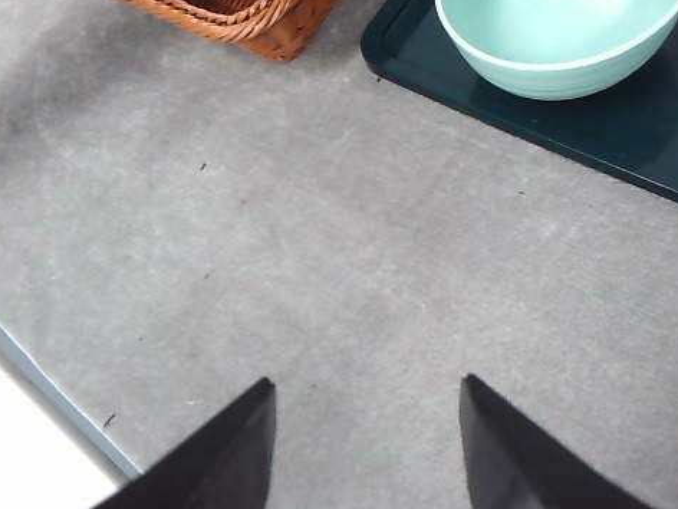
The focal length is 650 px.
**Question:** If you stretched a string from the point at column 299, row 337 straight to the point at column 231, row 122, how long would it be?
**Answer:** 16 cm

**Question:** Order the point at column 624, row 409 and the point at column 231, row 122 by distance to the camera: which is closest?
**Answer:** the point at column 624, row 409

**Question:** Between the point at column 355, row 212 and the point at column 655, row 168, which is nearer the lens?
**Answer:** the point at column 655, row 168

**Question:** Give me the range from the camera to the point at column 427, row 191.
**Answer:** 35 cm

